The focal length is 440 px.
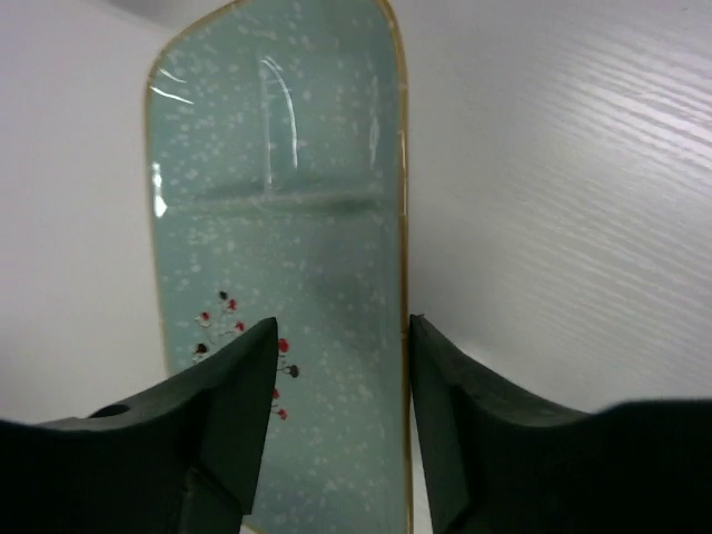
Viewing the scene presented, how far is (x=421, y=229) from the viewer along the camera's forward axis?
0.554ft

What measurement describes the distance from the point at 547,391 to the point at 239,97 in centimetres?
16.8

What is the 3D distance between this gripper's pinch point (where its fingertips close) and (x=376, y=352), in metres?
0.036

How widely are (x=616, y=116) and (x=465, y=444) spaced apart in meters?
0.128

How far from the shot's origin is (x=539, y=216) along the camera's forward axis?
155 millimetres

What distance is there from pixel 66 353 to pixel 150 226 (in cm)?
9.9

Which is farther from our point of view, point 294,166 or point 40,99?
point 40,99

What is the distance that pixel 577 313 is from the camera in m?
0.156

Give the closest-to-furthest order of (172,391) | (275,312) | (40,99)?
(172,391) < (275,312) < (40,99)

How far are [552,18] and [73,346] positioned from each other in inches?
10.77

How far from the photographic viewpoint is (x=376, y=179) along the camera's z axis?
168mm

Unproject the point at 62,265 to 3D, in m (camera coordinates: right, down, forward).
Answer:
(-0.159, -0.003, 0.234)

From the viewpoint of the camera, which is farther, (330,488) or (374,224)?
(330,488)

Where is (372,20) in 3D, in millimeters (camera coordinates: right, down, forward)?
(5, -91, 160)

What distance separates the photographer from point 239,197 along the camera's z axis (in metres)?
0.188

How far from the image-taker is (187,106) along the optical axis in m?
0.193

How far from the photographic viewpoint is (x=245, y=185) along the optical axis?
0.187m

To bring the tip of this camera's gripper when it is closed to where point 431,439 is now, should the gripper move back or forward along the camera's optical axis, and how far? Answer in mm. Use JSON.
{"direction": "back", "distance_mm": 49}

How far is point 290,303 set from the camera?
0.187m

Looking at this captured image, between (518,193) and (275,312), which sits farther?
(275,312)

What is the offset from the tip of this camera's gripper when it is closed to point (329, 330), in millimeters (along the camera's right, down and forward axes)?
(-7, 6, 35)

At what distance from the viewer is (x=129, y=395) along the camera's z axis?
0.769 ft

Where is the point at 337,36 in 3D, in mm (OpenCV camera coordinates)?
(-8, -88, 164)

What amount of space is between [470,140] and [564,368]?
9.0cm

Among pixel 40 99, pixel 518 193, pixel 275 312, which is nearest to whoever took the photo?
pixel 518 193

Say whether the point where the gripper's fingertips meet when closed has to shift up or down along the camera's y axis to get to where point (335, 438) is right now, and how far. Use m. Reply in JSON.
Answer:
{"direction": "down", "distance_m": 0.055}

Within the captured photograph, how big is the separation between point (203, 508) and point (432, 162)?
0.432 feet
